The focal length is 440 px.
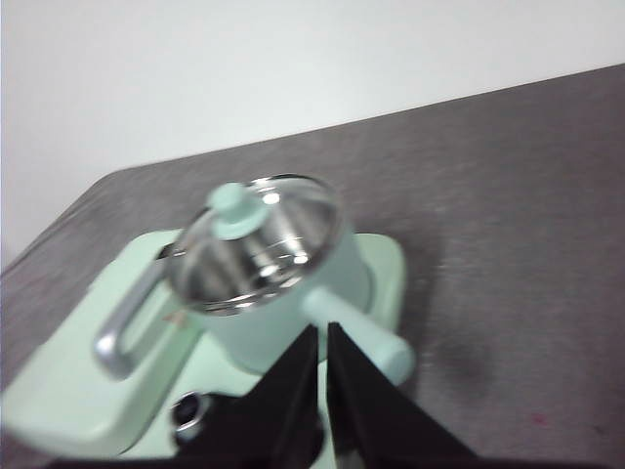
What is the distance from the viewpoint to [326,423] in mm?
309

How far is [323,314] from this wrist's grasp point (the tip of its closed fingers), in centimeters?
18.5

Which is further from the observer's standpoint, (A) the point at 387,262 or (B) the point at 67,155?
(B) the point at 67,155

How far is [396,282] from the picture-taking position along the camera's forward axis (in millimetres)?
391

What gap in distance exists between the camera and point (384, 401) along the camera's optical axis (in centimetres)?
8.2

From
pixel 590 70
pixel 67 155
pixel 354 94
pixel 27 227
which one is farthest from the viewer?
pixel 27 227

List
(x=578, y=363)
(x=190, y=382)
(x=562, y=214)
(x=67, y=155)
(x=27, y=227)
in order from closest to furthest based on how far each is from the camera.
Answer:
1. (x=578, y=363)
2. (x=190, y=382)
3. (x=562, y=214)
4. (x=67, y=155)
5. (x=27, y=227)

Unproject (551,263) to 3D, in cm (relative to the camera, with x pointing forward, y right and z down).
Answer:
(40.8, 21.3, 2.8)

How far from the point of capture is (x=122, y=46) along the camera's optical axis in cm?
82.5

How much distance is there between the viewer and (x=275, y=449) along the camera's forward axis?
6.8 centimetres

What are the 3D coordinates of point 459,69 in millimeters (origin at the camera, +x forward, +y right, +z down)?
(682, 214, -252)

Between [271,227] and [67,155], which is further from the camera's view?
[67,155]

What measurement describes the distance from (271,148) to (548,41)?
47.4cm

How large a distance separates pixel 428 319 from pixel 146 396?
25.4cm

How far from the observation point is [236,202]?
0.332m

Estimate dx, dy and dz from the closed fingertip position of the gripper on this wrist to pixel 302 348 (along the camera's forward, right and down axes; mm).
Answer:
(-19, -5, -2)

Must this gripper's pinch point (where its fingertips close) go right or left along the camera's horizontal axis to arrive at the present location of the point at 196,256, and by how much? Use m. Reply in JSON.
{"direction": "left", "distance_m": 0.108}

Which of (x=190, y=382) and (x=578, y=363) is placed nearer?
(x=578, y=363)

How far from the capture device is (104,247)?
2.528 feet

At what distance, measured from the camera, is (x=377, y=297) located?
0.380 meters

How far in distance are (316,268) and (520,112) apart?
451 millimetres

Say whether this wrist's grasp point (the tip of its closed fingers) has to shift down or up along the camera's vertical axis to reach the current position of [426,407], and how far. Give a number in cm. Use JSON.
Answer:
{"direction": "down", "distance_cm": 10.9}

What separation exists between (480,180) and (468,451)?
505 millimetres

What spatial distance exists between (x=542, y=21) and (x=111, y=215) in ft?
2.623

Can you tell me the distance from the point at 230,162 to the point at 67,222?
1.232 ft

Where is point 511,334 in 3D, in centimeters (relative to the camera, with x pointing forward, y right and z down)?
(37.0, 15.9, 8.5)

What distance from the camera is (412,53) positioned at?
0.686 m
